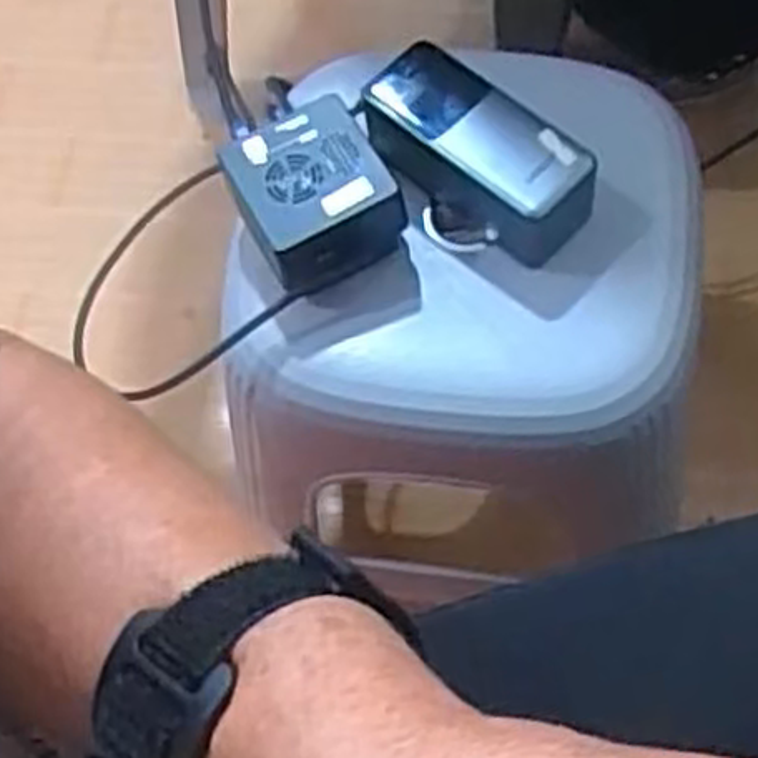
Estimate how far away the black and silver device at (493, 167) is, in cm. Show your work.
Edge pixels: (365, 85), (576, 232)
True span ≈ 14.6 cm
Span in the image = √((576 - 365)² + (232 - 85)²) = 257 px
Focal length ≈ 1180 px
Distance from the camera = focal length · true span / span in the image = 1180 · 14.6 / 257 = 67.0 cm
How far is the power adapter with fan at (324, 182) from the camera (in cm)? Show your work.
Edge pixels: (277, 120), (352, 273)
True span ≈ 9.4 cm
Span in the image = √((352 - 277)² + (273 - 120)²) = 170 px
Distance from the camera = focal length · true span / span in the image = 1180 · 9.4 / 170 = 65.2 cm
